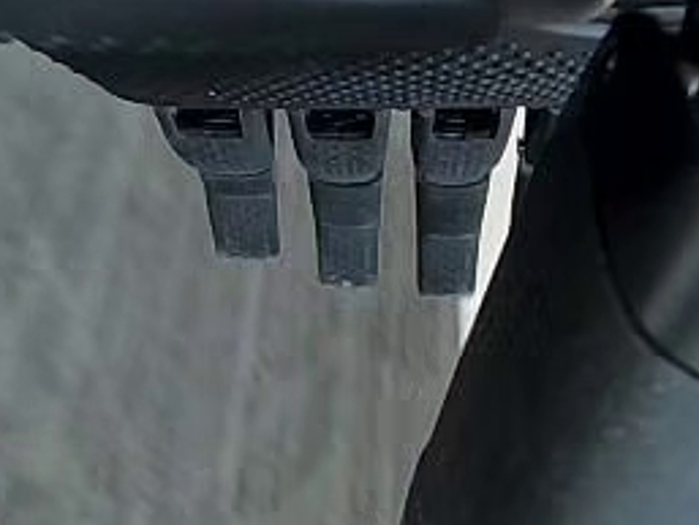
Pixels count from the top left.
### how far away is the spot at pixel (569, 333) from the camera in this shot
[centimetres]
Around 6.4 centimetres

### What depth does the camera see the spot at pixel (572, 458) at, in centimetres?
Around 6.6 centimetres

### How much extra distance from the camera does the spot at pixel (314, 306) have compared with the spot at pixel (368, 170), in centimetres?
Around 71.9 centimetres

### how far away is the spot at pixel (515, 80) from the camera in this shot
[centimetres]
Around 9.0 centimetres

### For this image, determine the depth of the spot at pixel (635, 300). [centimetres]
Around 5.8 centimetres

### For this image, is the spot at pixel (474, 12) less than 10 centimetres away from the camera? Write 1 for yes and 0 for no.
1

